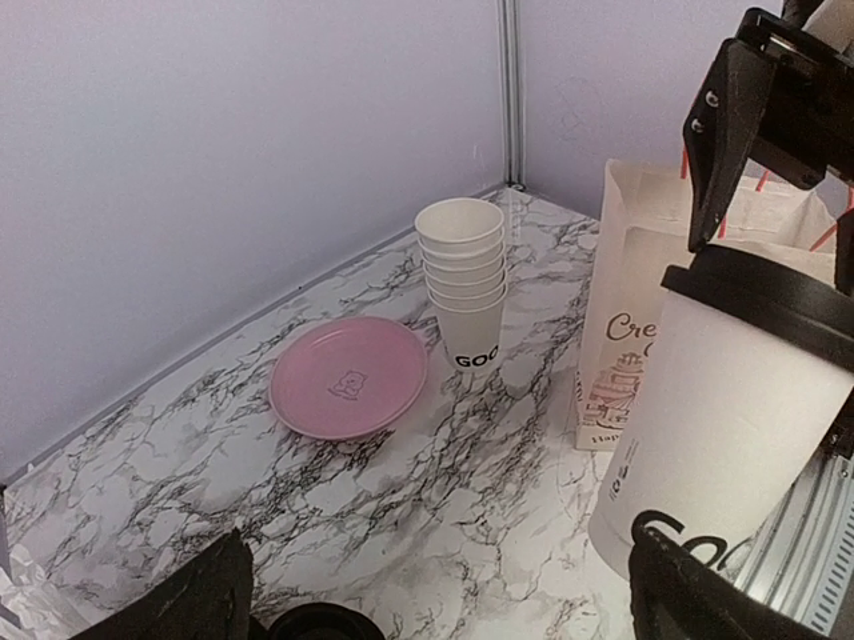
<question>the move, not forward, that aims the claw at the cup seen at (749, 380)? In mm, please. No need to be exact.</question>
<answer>Right by 91 millimeters; up by 28 millimeters</answer>
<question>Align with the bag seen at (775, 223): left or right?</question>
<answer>Right</answer>
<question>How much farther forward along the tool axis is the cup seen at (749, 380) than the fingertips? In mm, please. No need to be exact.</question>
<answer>Approximately 31 millimeters</answer>
